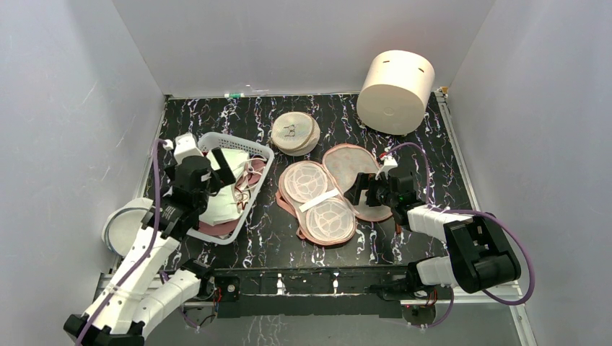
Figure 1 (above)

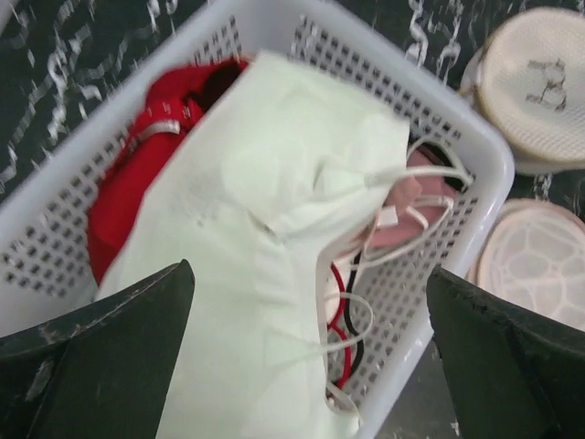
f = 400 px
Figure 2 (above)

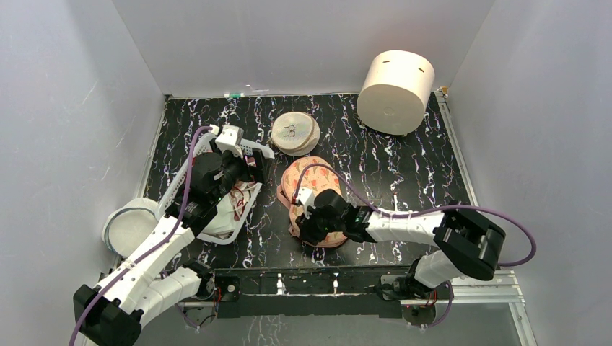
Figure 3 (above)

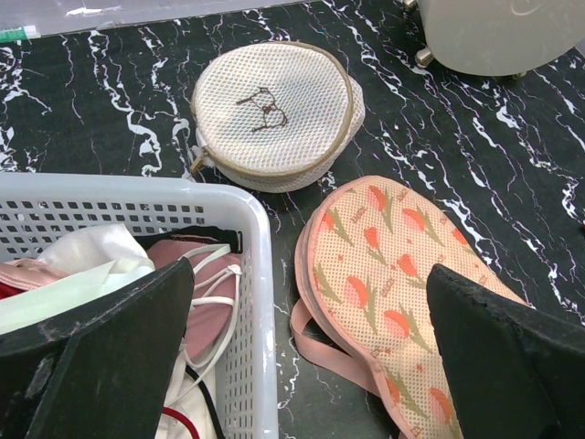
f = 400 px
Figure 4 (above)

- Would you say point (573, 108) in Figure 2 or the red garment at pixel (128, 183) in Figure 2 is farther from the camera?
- point (573, 108) in Figure 2
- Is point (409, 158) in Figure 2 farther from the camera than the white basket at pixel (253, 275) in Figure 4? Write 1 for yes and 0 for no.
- 1
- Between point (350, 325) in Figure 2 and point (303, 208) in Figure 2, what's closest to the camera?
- point (303, 208) in Figure 2
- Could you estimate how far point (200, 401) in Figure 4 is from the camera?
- roughly 32 cm
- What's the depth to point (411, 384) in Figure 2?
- roughly 35 cm
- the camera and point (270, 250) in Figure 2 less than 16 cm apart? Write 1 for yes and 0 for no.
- 0
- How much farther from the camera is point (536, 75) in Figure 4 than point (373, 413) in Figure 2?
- 35 cm
